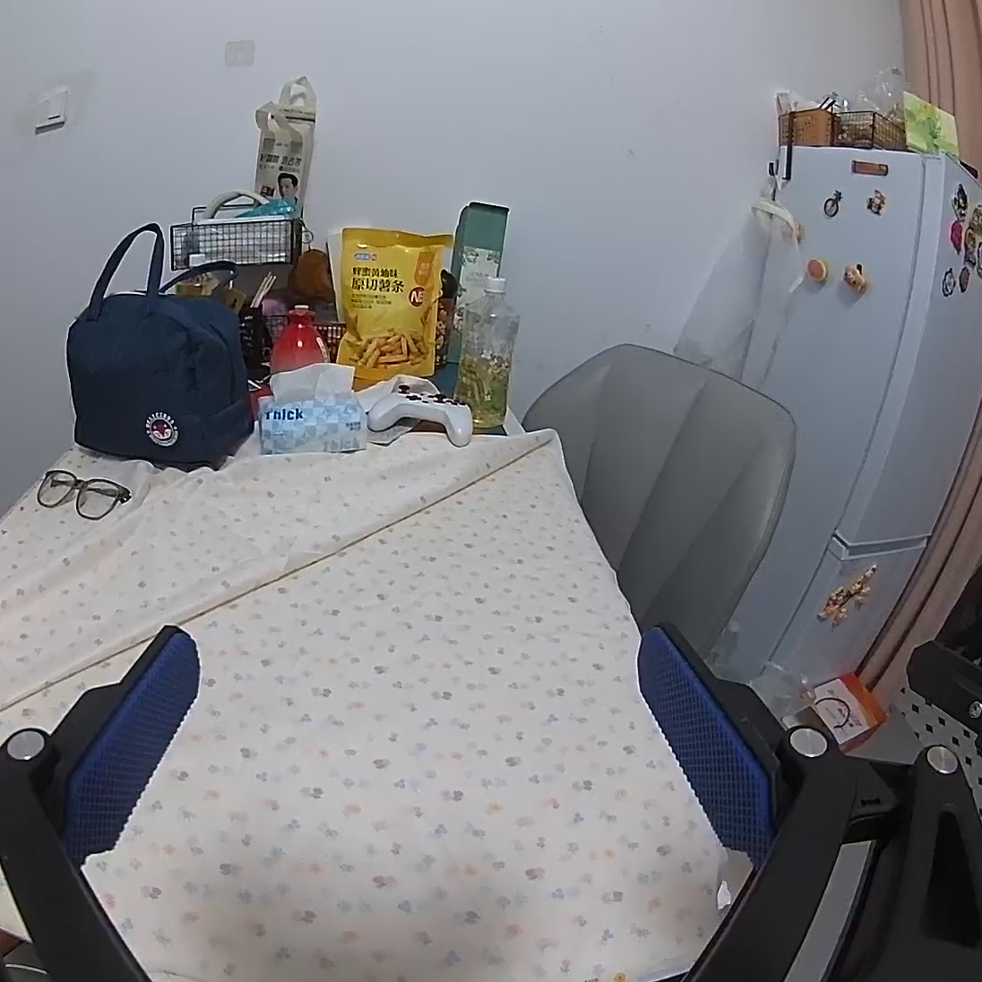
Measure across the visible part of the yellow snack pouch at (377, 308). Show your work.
Actual size ≈ 18.6 cm
Endpoints: (339, 305), (438, 315)
Apparent size = √((438 − 339)² + (315 − 305)²) = 100 px
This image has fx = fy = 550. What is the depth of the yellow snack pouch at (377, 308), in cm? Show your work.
Distance = focal length × actual size / apparent size = 550 × 18.6 / 100 = 102.3 cm
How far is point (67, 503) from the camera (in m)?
0.549
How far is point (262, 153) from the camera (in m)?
0.936
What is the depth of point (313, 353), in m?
0.881
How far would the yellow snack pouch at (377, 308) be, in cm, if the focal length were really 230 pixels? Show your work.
Distance = focal length × actual size / apparent size = 230 × 18.6 / 100 = 42.8 cm
